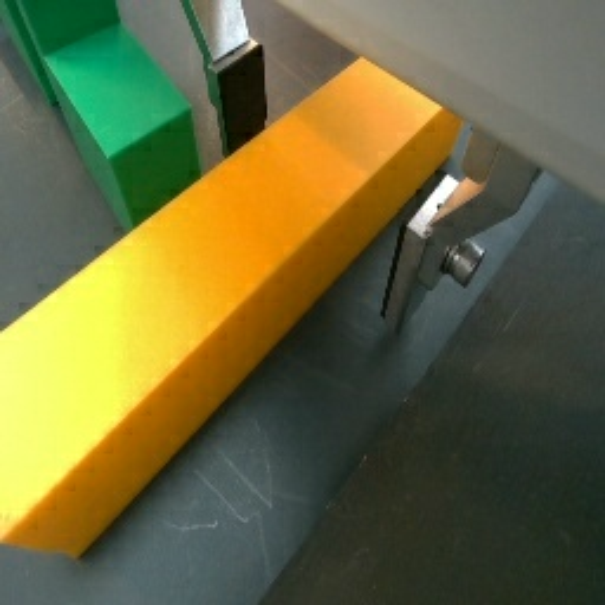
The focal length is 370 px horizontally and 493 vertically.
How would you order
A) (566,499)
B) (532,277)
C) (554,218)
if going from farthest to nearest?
(554,218) > (532,277) > (566,499)

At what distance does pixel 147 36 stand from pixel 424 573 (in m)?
0.242

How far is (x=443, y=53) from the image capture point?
5.7cm

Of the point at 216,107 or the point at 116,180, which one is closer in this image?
the point at 116,180

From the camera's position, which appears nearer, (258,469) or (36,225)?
(258,469)

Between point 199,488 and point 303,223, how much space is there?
2.79 inches

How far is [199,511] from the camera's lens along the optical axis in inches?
4.48

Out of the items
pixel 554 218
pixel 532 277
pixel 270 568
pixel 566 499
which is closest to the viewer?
pixel 566 499

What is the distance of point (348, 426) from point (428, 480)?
0.118ft

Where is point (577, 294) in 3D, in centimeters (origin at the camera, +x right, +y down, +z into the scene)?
(8.7, -0.2, 11.2)

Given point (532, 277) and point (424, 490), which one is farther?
point (532, 277)

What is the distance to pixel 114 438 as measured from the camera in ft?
0.291

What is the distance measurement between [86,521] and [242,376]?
54 millimetres

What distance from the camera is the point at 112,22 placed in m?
0.138

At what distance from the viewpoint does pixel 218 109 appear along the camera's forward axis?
0.476 feet

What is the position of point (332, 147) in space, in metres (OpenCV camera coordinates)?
(0.013, -0.041, 0.129)

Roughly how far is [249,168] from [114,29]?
0.070m

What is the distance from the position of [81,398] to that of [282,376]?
65mm

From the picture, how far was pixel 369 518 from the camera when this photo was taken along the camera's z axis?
3.80 inches

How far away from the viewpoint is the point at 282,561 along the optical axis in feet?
0.358

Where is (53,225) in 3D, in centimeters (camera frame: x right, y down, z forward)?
(-10.4, -2.5, 15.6)

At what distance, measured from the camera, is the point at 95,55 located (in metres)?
0.132

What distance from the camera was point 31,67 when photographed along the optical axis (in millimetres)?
179
